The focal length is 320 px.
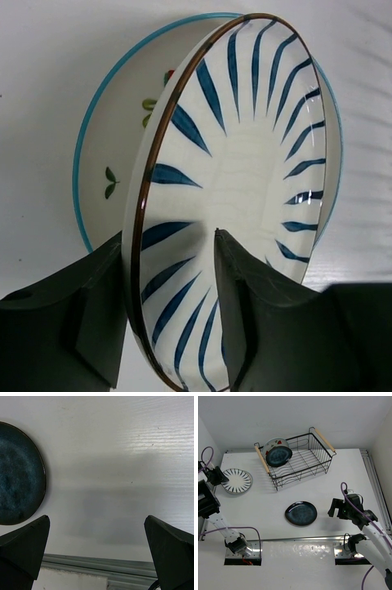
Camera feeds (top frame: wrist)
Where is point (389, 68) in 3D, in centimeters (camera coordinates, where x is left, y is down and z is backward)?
(-17.4, -11.4, -28.9)

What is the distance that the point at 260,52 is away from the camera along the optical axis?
0.165m

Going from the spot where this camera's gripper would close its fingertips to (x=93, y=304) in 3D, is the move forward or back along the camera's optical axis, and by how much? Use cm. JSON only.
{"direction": "back", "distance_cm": 6.1}

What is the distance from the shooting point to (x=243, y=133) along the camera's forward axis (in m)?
0.176

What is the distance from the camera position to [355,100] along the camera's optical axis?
27.9 cm

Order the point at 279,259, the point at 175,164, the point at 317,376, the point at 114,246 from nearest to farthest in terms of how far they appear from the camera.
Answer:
the point at 317,376, the point at 114,246, the point at 175,164, the point at 279,259

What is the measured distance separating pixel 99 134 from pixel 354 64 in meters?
0.220

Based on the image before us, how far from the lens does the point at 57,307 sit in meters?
0.065

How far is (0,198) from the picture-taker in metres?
0.176

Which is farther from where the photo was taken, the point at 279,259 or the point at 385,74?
the point at 385,74

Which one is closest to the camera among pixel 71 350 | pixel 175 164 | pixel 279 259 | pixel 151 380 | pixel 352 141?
pixel 71 350

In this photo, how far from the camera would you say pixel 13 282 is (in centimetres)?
18.9

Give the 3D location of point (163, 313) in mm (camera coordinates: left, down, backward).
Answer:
(15, 53, -145)

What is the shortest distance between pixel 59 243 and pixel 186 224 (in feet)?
0.304

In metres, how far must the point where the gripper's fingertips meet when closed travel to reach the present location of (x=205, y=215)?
0.023

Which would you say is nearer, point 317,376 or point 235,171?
point 317,376

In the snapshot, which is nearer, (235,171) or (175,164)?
(175,164)

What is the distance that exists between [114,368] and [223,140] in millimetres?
112

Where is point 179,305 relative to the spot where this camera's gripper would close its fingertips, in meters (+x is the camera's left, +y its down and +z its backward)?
(-0.003, 0.034, -0.005)

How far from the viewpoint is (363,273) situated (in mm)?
340

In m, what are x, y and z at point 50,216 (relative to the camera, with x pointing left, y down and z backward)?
(0.088, 0.013, -0.190)

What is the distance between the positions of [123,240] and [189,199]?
4.4 centimetres

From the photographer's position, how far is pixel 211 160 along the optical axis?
0.524ft

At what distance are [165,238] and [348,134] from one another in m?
0.218

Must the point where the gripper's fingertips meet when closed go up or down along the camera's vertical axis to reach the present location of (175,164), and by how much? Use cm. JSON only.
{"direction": "up", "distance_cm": 3.2}

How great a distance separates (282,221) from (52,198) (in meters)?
0.152

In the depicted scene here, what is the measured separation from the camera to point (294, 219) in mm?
235
